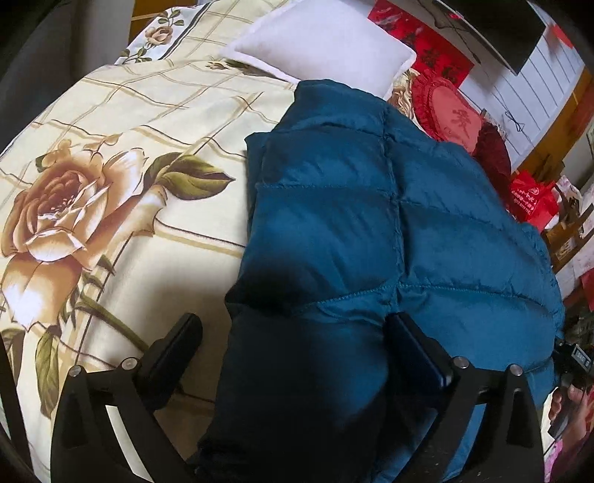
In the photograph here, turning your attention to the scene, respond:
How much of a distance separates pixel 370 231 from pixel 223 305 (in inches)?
3.49

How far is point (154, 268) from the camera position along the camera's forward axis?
0.118 meters

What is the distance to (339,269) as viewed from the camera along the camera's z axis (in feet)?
0.321

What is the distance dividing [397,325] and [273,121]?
0.256 meters

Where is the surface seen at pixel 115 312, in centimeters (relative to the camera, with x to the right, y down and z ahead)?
(-10.2, 3.5, 9.5)

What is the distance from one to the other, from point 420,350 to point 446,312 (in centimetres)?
4.2

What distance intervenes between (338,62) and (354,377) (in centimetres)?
55.1

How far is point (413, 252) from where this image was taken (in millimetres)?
108

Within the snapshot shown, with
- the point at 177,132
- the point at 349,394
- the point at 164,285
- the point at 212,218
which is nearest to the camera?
the point at 349,394

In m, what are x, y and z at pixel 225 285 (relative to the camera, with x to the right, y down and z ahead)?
(-0.042, 0.021, 0.129)

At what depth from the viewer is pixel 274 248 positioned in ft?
0.325

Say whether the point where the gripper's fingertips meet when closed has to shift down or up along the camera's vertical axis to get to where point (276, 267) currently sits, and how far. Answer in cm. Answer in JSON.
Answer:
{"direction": "up", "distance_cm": 2.7}

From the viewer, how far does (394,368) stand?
0.275 feet

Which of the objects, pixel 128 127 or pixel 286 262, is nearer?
pixel 286 262

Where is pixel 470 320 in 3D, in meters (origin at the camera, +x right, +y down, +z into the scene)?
(0.098, 0.040, 0.097)

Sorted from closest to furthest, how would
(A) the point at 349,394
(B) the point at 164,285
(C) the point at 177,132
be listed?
(A) the point at 349,394
(B) the point at 164,285
(C) the point at 177,132

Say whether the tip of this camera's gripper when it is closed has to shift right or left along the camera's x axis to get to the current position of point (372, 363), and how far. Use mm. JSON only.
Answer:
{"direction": "right", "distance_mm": 30}

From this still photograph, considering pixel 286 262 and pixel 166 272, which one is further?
pixel 166 272

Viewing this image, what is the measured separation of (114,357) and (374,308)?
0.447 ft

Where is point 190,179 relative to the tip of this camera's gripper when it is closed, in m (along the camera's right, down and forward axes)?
(-0.083, -0.089, 0.027)

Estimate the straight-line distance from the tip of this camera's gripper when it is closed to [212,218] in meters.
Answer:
0.084

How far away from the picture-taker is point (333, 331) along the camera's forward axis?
0.087 m

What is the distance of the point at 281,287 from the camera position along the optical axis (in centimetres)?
9.4

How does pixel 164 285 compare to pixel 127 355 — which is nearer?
pixel 127 355

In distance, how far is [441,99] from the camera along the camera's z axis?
24.32 inches

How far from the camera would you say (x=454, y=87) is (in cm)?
60.5

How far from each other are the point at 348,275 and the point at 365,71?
53.2cm
